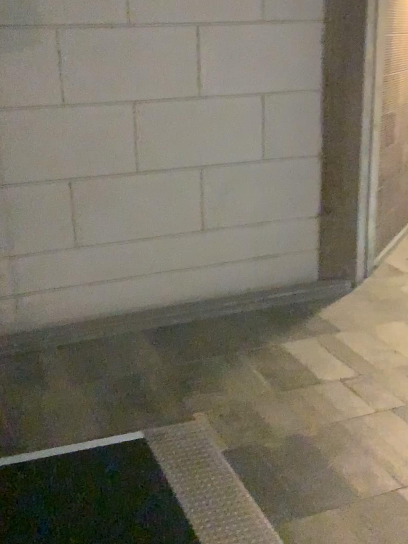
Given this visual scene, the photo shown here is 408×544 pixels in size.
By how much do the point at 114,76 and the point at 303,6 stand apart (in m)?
1.21

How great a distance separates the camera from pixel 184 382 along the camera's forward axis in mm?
3251

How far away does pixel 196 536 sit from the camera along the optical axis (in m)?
2.24

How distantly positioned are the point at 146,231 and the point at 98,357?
0.80m

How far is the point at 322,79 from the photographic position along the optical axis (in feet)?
13.1

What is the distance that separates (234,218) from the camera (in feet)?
13.4

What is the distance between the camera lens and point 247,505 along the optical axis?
2.39m

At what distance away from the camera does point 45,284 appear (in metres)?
3.78

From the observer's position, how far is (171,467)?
2589 millimetres

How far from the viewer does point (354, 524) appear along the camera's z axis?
2300 mm

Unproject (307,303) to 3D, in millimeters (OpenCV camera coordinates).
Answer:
(626, 189, 4100)

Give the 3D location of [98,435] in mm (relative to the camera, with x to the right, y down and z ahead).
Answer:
(-430, 667, 2800)

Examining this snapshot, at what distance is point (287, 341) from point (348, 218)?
0.99 meters

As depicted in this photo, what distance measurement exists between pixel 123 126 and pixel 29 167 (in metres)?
0.56

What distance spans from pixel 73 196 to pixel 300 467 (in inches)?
75.6

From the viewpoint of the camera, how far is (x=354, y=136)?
4.00m

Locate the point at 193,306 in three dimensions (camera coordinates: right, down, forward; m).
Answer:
(-0.06, 0.21, 4.07)

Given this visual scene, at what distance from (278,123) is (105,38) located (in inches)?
45.7
